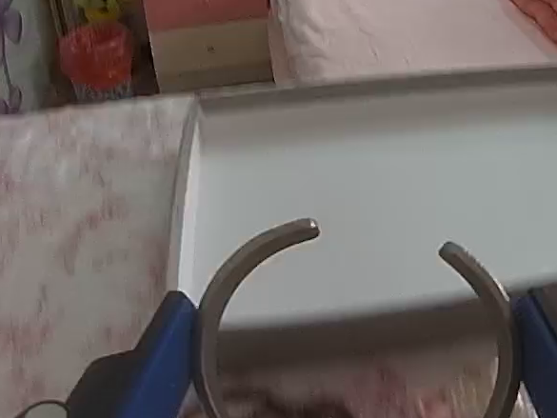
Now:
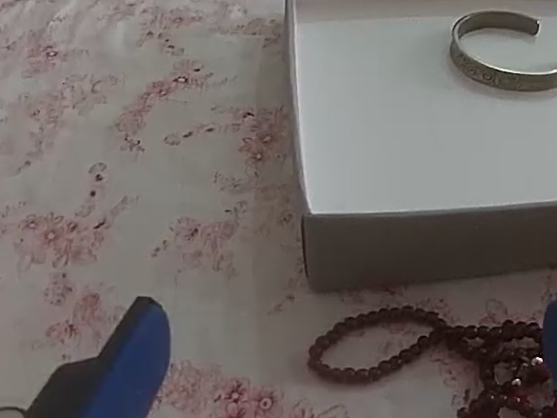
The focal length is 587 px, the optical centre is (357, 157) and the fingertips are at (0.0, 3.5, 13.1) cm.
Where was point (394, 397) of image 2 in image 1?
out of view
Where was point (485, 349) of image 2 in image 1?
out of view
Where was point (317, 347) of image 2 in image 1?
[184, 415]
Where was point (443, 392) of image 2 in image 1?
out of view
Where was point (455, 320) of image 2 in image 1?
[283, 397]
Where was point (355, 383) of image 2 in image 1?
out of view
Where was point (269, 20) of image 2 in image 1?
[181, 155]
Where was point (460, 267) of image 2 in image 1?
[294, 357]
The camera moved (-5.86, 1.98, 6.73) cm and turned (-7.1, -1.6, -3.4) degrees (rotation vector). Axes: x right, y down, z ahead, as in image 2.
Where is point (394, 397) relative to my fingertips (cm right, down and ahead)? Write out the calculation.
Same point in image 1: out of view, so can't triangulate
Depth by eye ≈ 15.4 cm
Right of the camera ≈ 1.0 cm
Down from the camera ≈ 6.7 cm
From the fingertips = (right, down, depth) - fingertips = (1.0, 6.7, 15.4) - (0.0, 3.5, 13.1) = (1.0, 3.2, 2.3) cm
Between the fingers? no
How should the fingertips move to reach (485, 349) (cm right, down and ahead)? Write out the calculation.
Same point in image 1: out of view, so can't triangulate
Depth by eye ≈ 16.2 cm
Right of the camera ≈ 3.7 cm
Down from the camera ≈ 5.6 cm
From the fingertips = (right, down, depth) - fingertips = (3.7, 5.6, 16.2) - (0.0, 3.5, 13.1) = (3.7, 2.1, 3.1) cm
Between the fingers? no
